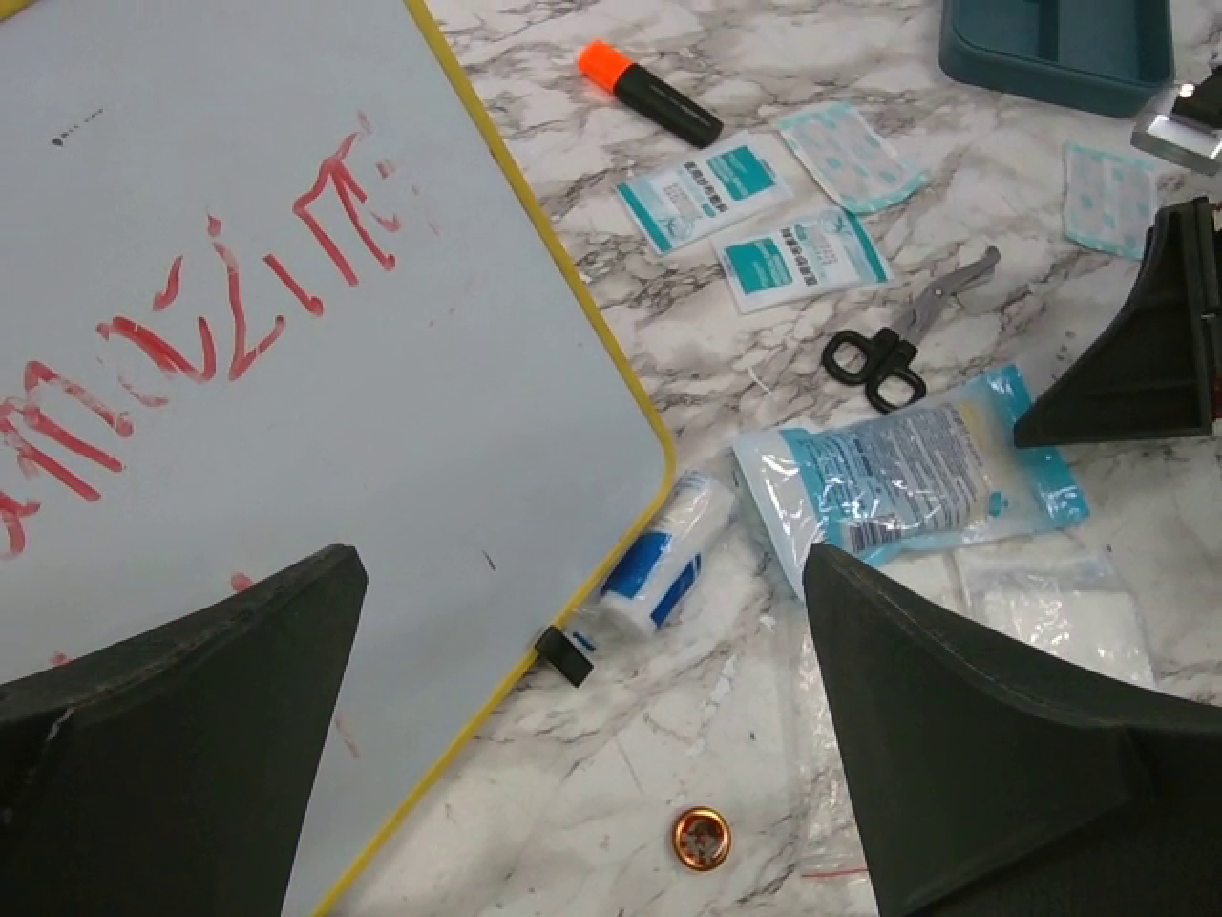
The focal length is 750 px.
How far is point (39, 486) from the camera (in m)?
0.20
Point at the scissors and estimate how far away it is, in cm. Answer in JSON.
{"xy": [884, 354], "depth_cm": 43.1}
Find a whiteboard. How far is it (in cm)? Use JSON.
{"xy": [298, 319], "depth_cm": 23.4}
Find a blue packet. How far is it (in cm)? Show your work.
Pixel: (930, 476)
Edges: (892, 414), (928, 548)
Size in pixels = sqrt((928 - 892)**2 + (548 - 414)**2) = 139 px
Real size ~ 7.4 cm
Depth = focal length * real size / size in pixels = 750 * 7.4 / 139 = 39.9 cm
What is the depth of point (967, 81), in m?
0.52
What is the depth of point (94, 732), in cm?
7.3
